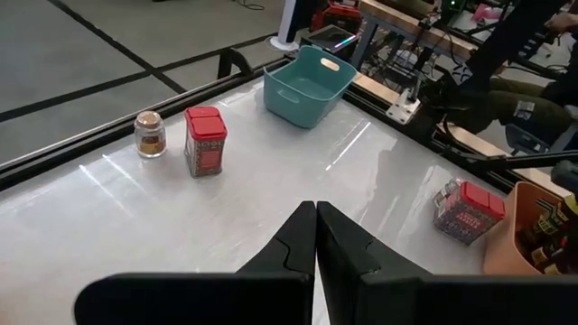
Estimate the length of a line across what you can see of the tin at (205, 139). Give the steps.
True size ≈ 9.9 cm
Edge pixels: (205, 175), (206, 107)
Apparent size = sqrt((206 - 205)^2 + (175 - 107)^2) = 68 px
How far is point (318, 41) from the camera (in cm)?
179.1
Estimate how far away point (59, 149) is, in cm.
39.0
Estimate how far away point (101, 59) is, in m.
2.041
